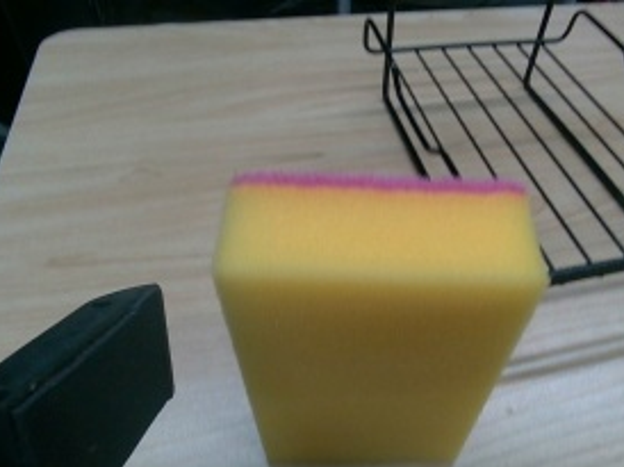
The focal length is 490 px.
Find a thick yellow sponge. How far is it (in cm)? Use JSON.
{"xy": [381, 272], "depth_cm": 9.6}
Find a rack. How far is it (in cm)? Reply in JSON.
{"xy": [502, 117], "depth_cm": 32.8}
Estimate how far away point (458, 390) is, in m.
0.134
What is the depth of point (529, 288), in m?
0.101
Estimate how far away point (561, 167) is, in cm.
29.7
